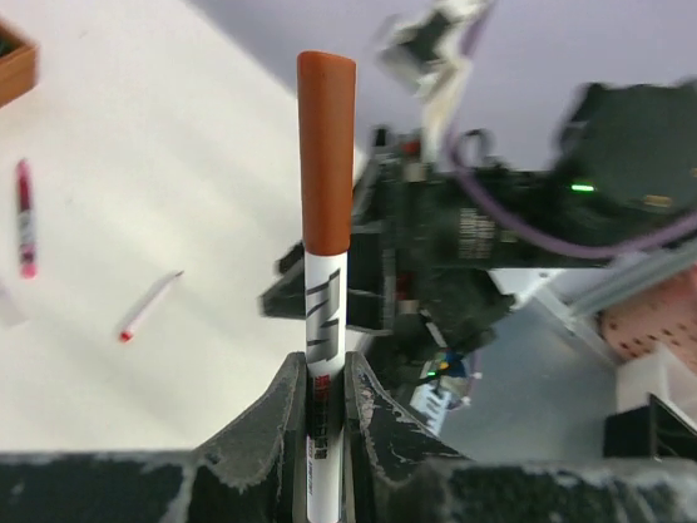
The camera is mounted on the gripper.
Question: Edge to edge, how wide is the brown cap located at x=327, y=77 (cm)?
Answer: 1.1 centimeters

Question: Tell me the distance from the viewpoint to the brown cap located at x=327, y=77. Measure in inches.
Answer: 3.8 inches

